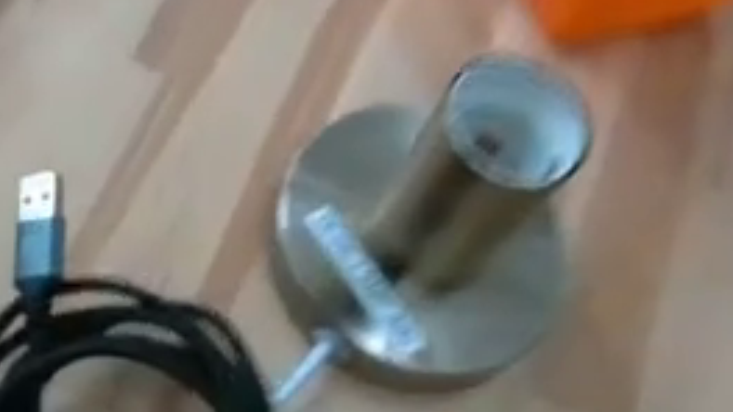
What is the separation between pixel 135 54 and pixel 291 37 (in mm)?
59

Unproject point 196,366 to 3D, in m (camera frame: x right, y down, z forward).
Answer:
(-0.047, 0.044, 0.244)

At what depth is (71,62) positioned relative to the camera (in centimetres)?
30.7

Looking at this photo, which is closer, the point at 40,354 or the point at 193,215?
the point at 40,354

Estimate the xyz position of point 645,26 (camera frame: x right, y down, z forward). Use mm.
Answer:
(113, -73, 403)

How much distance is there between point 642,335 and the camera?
0.33 meters

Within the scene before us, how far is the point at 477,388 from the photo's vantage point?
294 millimetres

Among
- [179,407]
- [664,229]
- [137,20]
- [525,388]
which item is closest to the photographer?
[179,407]

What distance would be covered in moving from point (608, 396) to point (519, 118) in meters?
0.11

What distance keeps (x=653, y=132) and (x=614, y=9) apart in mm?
50

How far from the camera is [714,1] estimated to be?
40.4 centimetres

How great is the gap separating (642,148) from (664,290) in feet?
0.20

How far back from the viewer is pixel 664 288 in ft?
1.11

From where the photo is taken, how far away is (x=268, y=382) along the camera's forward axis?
0.885 feet

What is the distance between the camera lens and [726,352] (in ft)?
1.09

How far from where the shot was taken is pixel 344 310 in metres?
0.27

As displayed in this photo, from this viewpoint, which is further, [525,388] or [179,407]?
[525,388]

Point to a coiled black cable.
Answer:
(112, 402)
